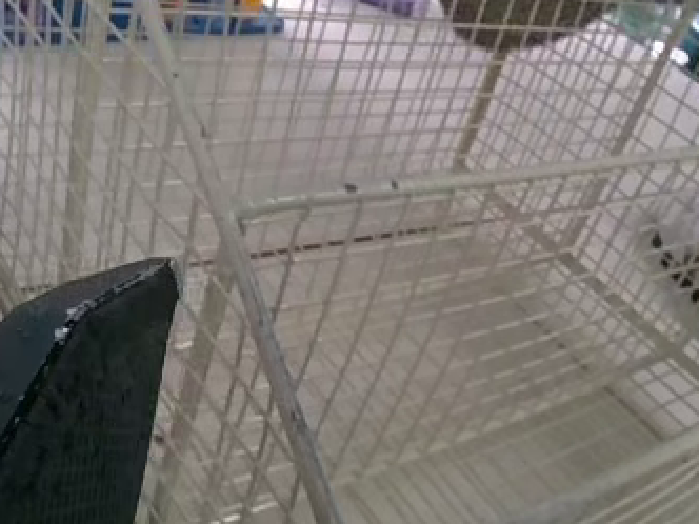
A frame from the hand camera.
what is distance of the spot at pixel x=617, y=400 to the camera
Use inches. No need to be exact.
14in
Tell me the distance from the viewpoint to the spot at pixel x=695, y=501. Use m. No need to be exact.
0.31m
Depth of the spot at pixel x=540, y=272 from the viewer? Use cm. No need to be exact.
41cm
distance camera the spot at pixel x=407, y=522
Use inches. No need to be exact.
11in
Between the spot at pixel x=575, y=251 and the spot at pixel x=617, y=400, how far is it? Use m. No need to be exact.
0.09m
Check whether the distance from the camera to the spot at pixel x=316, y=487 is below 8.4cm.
no
